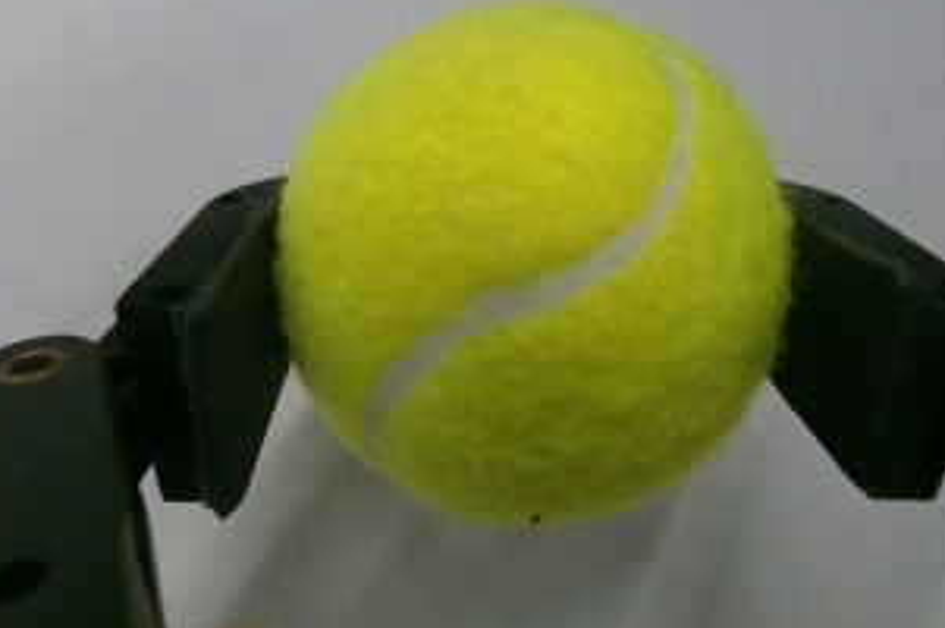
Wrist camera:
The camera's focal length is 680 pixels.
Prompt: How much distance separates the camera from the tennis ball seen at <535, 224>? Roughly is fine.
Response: About 7 cm from the camera.

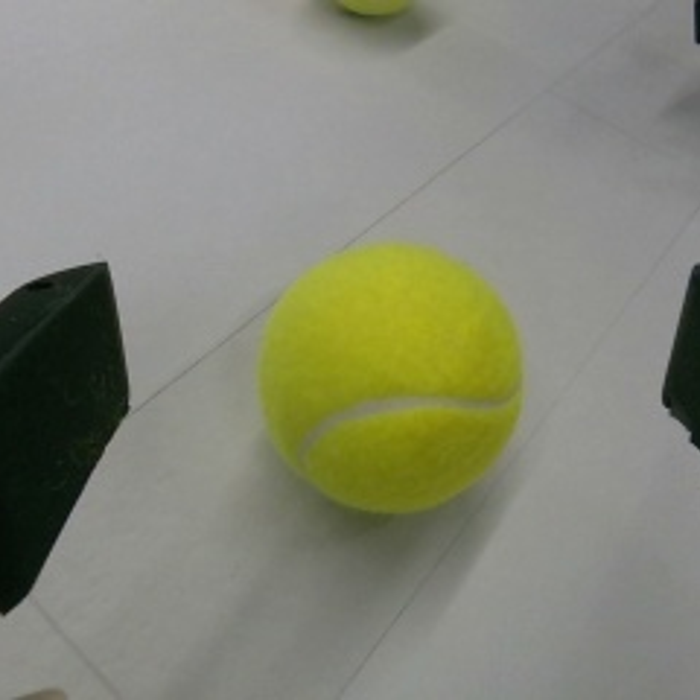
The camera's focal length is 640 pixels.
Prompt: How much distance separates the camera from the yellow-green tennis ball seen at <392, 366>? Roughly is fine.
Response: About 13 cm from the camera.

